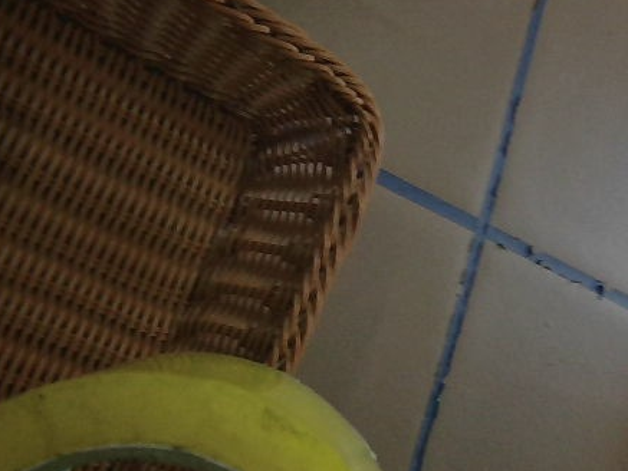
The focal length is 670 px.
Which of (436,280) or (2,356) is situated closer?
(2,356)

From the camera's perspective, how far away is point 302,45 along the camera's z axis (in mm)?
280

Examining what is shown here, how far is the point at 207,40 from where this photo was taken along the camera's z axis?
0.29m

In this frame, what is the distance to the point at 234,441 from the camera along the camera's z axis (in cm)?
12.2

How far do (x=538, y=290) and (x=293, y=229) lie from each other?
0.18m

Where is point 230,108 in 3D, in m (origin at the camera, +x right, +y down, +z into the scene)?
(-0.041, -0.062, 0.328)

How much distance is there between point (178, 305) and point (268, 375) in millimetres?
176

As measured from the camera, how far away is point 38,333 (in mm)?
290

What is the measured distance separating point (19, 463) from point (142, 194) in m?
0.19

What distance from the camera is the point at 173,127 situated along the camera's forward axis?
316 millimetres

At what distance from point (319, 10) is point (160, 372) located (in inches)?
10.67

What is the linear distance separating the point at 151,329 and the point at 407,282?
14.3 centimetres

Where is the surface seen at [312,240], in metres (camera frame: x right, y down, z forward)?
(-0.001, 0.002, 0.293)

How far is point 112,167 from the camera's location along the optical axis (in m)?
0.30

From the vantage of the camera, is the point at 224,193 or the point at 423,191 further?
the point at 423,191

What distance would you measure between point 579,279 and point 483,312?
76 mm

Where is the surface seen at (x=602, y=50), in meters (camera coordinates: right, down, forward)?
(0.188, -0.120, 0.429)

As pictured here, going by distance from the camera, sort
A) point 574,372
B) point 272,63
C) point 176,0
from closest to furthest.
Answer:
point 176,0, point 272,63, point 574,372

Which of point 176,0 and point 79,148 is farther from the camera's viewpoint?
point 79,148

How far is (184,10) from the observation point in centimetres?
27.3

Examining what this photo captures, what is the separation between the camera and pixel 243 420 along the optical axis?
0.12 meters

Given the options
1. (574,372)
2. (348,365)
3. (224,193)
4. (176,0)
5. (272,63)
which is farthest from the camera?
(574,372)

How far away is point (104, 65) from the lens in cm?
30.3
